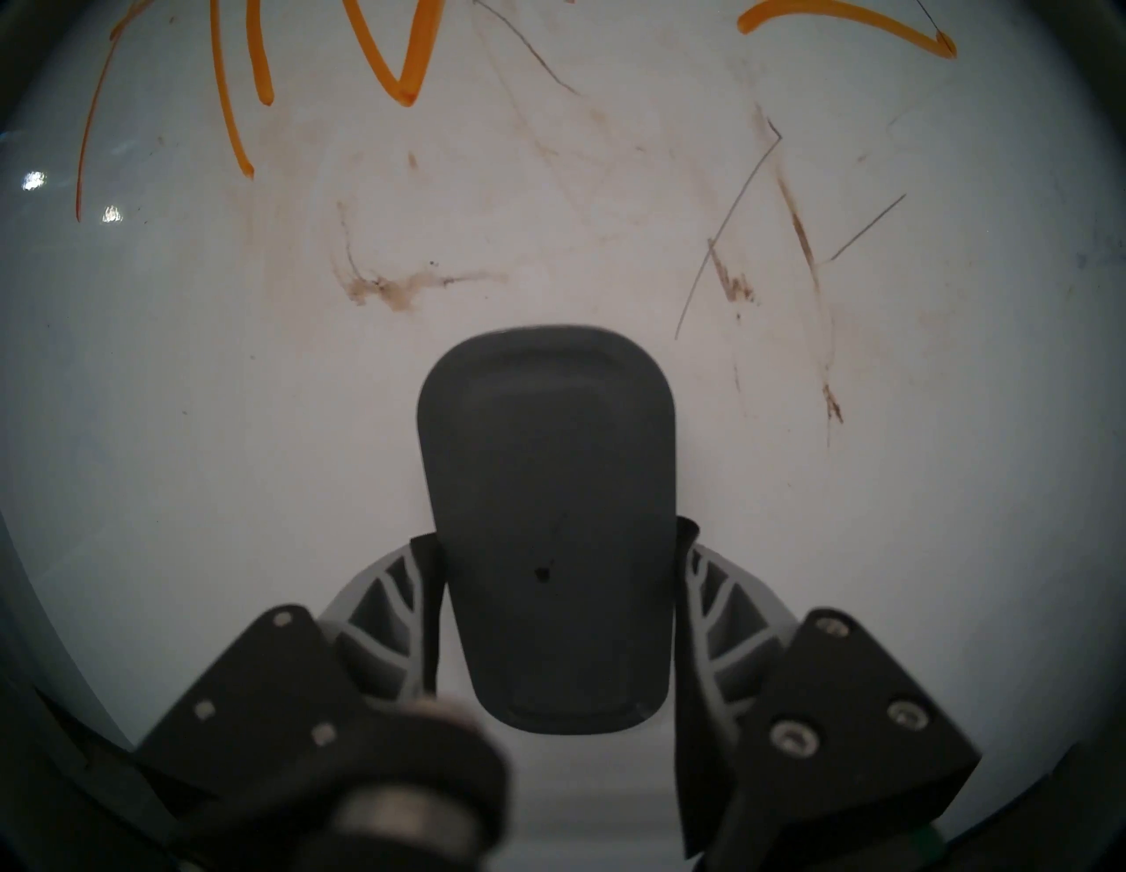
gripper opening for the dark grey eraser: 0.06 meters.
